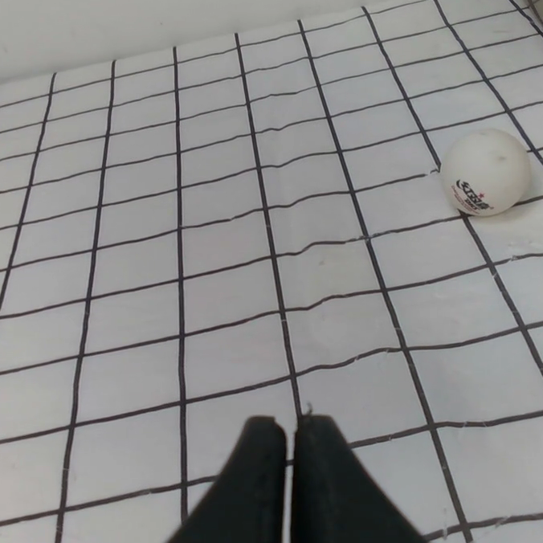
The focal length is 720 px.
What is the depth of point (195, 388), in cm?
29.9
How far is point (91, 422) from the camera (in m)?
0.295
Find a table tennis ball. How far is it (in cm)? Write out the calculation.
Position in the image: (485, 165)
Edge pixels: (444, 189), (527, 157)
Span in pixels = sqrt((527 - 444)**2 + (189 - 157)**2) = 89 px
True span ~ 3.8 cm
Depth = focal length * true span / span in pixels = 720 * 3.8 / 89 = 30.7 cm
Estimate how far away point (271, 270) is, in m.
0.343
